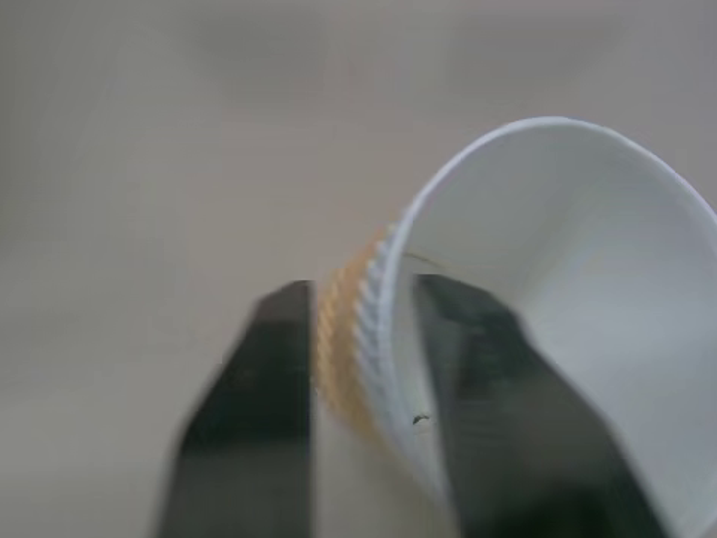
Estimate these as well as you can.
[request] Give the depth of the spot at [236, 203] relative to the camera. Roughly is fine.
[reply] 0.18 m
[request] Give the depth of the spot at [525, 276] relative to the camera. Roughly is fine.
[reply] 0.15 m
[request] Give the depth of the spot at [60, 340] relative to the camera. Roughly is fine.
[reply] 0.15 m
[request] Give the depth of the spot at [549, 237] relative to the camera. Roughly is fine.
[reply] 0.14 m
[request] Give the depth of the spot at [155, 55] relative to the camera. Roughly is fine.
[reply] 0.17 m
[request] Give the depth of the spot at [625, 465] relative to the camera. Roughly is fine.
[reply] 0.07 m
